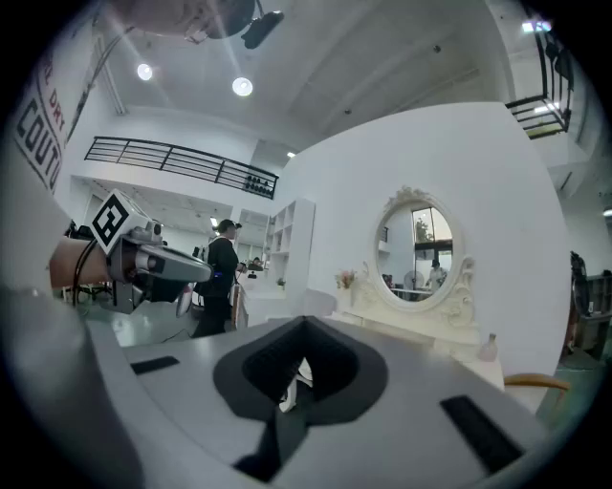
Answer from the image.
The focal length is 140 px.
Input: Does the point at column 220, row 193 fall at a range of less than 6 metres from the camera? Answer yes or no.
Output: Yes.
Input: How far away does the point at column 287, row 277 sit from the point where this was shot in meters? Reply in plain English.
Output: The point at column 287, row 277 sits 1.44 metres from the camera.
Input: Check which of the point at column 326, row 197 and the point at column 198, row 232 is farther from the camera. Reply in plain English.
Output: Of the point at column 326, row 197 and the point at column 198, row 232, the one sitting further away is the point at column 198, row 232.
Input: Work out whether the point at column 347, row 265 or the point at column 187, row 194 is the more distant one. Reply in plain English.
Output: Seen from the camera, of the point at column 347, row 265 and the point at column 187, row 194 the further one is the point at column 187, row 194.
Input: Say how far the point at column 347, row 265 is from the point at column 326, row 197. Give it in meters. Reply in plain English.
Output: As the crow flies, the point at column 347, row 265 to the point at column 326, row 197 is 0.83 metres.
